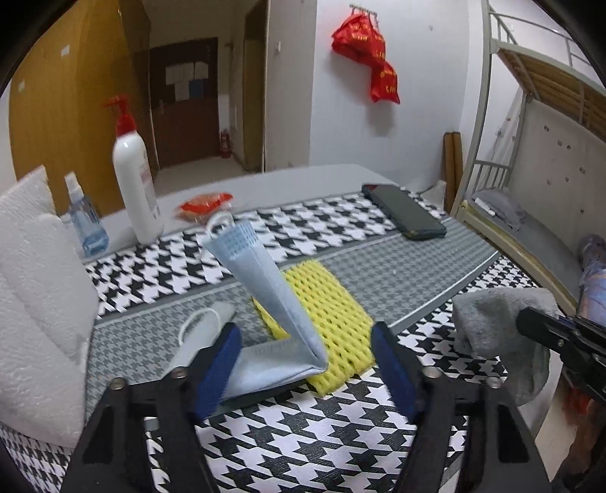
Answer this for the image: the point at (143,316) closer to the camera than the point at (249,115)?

Yes

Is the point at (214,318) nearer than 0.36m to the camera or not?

Yes

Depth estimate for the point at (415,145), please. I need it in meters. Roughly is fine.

1.5m

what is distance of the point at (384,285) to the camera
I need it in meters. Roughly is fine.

0.2m

